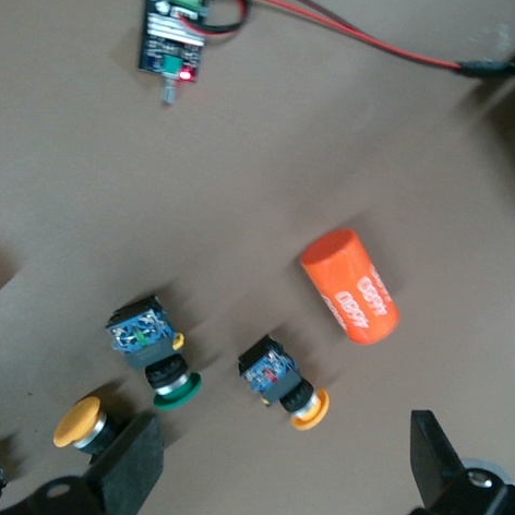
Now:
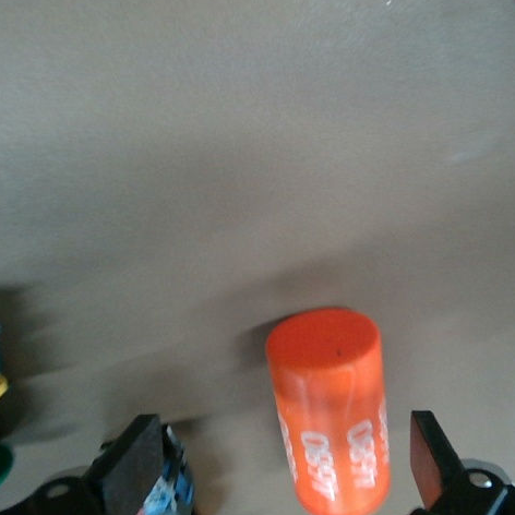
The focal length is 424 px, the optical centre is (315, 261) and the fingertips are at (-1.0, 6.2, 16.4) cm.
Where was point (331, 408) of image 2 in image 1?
[343, 275]
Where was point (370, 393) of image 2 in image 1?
[361, 262]
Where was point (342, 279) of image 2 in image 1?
[325, 215]
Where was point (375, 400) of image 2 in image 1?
[366, 265]
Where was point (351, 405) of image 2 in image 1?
[353, 270]
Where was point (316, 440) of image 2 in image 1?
[344, 296]
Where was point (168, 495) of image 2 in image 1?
[284, 362]
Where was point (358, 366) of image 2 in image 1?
[348, 249]
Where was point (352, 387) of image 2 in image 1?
[349, 261]
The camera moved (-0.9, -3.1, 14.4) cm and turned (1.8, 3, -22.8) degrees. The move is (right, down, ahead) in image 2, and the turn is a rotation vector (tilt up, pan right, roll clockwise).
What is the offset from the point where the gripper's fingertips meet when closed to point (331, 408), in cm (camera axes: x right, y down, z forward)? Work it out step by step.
Same point in image 1: (343, 275)
Lens distortion: small
Corrected for the turn = (343, 275) rotated by (-1.8, -3, 22.8) degrees = (311, 293)
Disparity in y = 293 - 408 = -115 px
Pixels from centre = 293 - 261 = 32 px
Depth = (focal length * move down - pixels from centre * move ahead) / disparity = (424 * (-3.1) - 32 * 14.4) / (-115) = (-1314.4 - 460.8) / (-115) = -1775.2 / (-115) = 15.4 cm
Right of the camera = (x - centre x) * depth / focal length = (331 - 315) * 15.4 / 424 = 0.6 cm
Down from the camera = (y - centre y) * depth / focal length = (408 - 261) * 15.4 / 424 = 5.3 cm
Offset = (right, down, depth) - fingertips = (0.6, 5.3, 15.4) - (-1.0, 6.2, 16.4) = (1.6, -0.9, -1.0) cm
Between the fingers? yes
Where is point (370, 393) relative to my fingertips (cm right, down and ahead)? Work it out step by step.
Same point in image 1: (361, 262)
Lens distortion: small
Corrected for the turn = (361, 262) rotated by (-1.8, -3, 22.8) degrees = (333, 288)
Disparity in y = 288 - 393 = -105 px
Pixels from centre = 288 - 261 = 27 px
Depth = (focal length * move down - pixels from centre * move ahead) / disparity = (424 * (-3.1) - 27 * 14.4) / (-105) = (-1314.4 - 388.8) / (-105) = -1703.2 / (-105) = 16.2 cm
Right of the camera = (x - centre x) * depth / focal length = (370 - 315) * 16.2 / 424 = 2.1 cm
Down from the camera = (y - centre y) * depth / focal length = (393 - 261) * 16.2 / 424 = 5.0 cm
Offset = (right, down, depth) - fingertips = (2.1, 5.0, 16.2) - (-1.0, 6.2, 16.4) = (3.1, -1.2, -0.2) cm
Between the fingers? maybe
